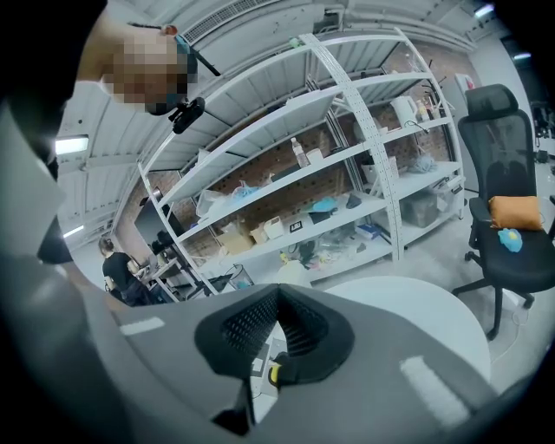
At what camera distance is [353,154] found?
0.71 metres

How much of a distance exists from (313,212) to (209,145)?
142.9 centimetres

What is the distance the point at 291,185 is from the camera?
1.46 meters

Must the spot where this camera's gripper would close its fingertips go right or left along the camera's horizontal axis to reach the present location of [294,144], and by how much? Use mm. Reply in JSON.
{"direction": "right", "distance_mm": 109}

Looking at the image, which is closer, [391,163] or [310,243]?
[391,163]

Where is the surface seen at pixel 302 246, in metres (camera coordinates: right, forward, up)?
(0.258, 1.474, -0.311)

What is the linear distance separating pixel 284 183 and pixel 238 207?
0.38m

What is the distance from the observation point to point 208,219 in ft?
3.46

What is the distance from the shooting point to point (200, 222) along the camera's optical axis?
1179 mm

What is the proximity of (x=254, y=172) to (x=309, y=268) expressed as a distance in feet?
3.90

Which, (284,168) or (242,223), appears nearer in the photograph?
(242,223)

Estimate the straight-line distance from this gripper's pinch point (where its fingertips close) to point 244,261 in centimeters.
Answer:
188.6

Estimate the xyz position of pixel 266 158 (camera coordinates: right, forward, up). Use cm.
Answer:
(-14.5, 138.0, 68.3)

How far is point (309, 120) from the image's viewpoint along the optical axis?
1.01m

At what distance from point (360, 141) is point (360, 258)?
108.9 centimetres

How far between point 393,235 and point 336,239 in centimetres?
52.0

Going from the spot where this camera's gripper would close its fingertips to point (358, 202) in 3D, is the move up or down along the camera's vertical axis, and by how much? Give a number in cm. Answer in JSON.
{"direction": "up", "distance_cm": 18.2}

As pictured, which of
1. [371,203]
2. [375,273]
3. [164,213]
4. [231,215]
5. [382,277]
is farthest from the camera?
[231,215]

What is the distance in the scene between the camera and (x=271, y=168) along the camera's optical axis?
141.6cm

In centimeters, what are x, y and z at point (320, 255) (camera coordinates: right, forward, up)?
(37.4, 115.6, -33.0)

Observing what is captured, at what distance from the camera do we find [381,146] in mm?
657

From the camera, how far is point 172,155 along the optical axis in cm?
108.7

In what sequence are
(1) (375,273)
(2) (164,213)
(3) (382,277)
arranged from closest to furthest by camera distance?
(3) (382,277) < (1) (375,273) < (2) (164,213)

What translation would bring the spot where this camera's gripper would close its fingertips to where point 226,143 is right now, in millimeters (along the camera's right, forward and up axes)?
(-356, 687, 576)

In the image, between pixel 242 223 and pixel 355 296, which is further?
pixel 242 223

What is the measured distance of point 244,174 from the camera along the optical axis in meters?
1.48

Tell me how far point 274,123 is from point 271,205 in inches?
36.00
